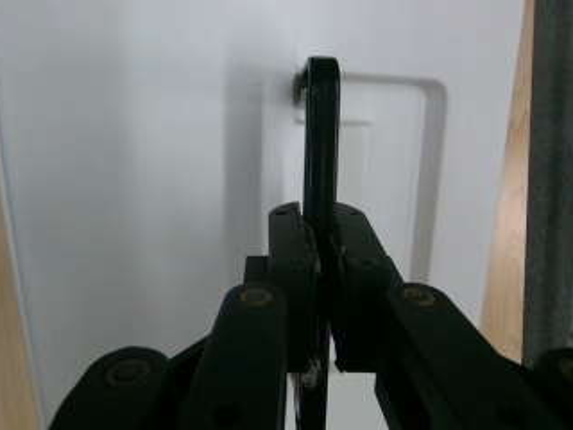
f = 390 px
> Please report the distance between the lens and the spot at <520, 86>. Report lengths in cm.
About 41 centimeters.
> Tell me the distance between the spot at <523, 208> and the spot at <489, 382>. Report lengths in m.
Somewhere around 0.44 meters.
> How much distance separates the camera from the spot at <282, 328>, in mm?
Approximately 64 millimeters.
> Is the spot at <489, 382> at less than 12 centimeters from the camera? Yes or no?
Yes
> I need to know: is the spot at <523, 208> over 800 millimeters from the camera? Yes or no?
No
